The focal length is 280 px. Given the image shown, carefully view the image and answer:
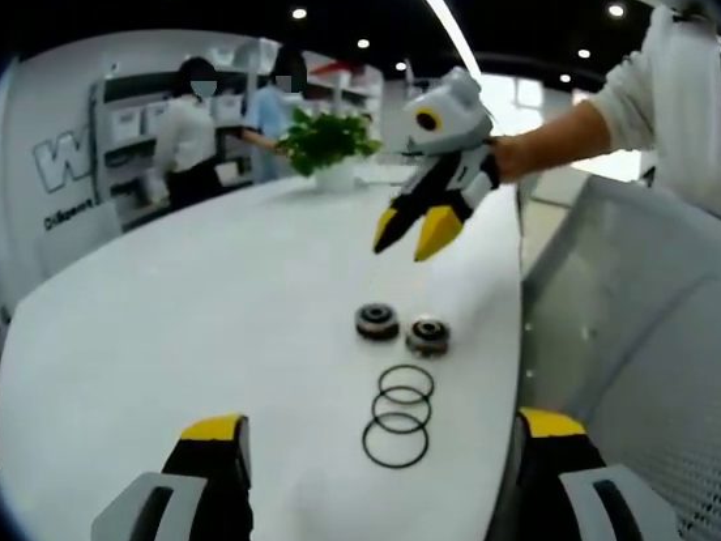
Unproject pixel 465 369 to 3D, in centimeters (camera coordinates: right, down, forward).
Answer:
(9.0, 8.4, 21.6)

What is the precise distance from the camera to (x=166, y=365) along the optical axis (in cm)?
22.0

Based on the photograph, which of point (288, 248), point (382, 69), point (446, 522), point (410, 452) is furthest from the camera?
point (382, 69)

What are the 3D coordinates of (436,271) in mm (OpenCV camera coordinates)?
(107, 0, 380)

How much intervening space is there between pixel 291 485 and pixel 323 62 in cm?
450.9

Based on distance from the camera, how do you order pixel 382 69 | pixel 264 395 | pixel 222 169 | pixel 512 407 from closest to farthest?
pixel 512 407, pixel 264 395, pixel 222 169, pixel 382 69

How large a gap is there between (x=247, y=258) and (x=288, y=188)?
2.414 ft

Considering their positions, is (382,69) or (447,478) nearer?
(447,478)

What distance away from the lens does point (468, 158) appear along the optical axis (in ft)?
0.78

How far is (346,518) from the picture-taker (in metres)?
0.11

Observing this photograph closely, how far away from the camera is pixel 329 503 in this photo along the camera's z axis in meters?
0.12

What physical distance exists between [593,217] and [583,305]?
119mm

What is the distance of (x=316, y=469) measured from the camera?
142 mm

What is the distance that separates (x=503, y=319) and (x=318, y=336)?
0.20 m

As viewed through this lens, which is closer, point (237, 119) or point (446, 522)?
point (446, 522)

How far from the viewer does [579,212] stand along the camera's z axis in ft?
0.92

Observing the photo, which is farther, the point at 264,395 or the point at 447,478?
the point at 264,395

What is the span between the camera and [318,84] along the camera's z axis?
292.7cm

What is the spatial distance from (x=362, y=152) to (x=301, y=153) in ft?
0.67

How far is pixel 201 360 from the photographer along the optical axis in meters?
0.23

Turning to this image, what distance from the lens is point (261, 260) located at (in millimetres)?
434

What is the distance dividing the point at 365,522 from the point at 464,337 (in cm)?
19.1

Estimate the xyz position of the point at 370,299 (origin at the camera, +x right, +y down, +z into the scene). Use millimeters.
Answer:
(11, 34, 321)
